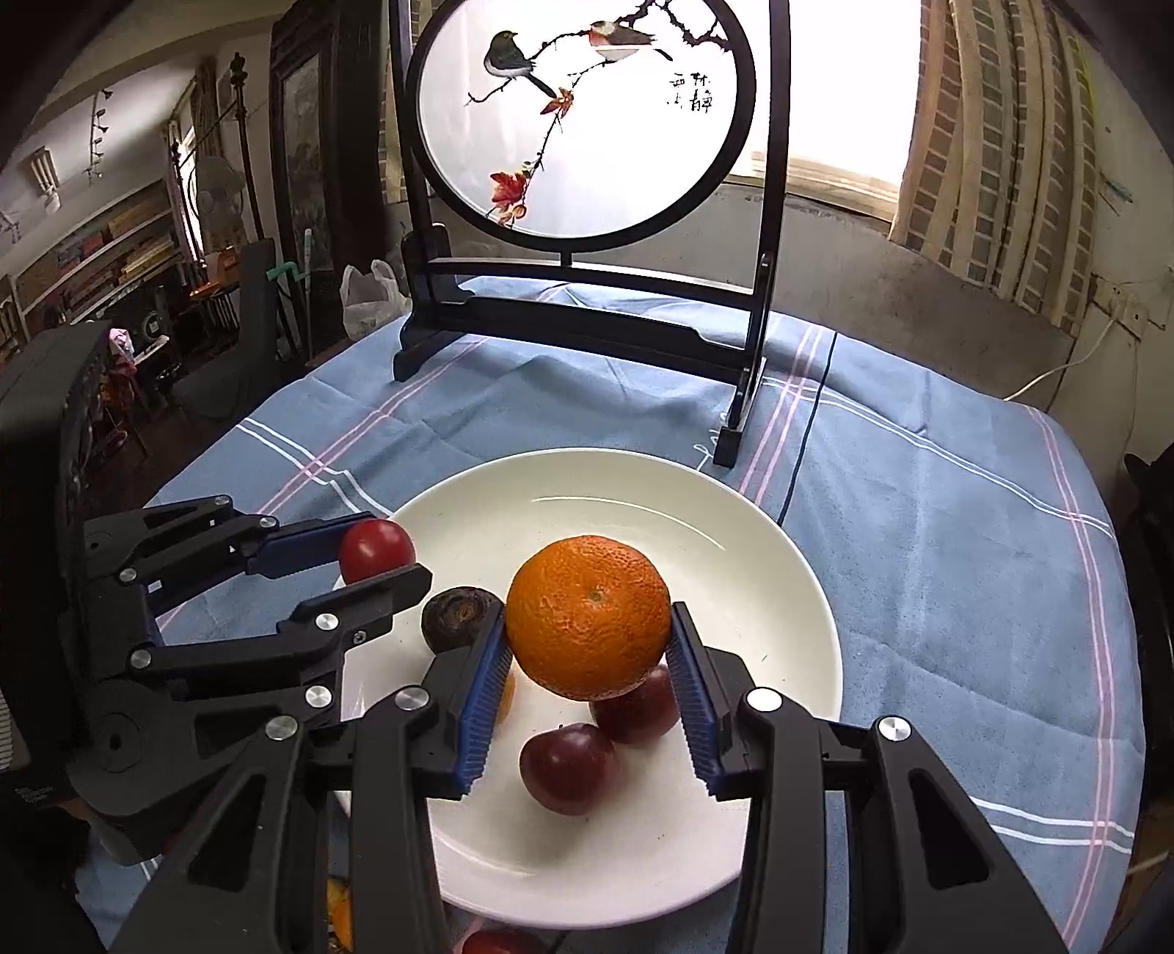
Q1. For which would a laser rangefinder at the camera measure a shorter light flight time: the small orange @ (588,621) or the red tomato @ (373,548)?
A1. the small orange

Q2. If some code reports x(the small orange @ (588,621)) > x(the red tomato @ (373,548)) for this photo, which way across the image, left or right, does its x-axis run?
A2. right

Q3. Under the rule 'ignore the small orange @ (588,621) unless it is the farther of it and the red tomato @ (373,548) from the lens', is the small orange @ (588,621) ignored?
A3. yes

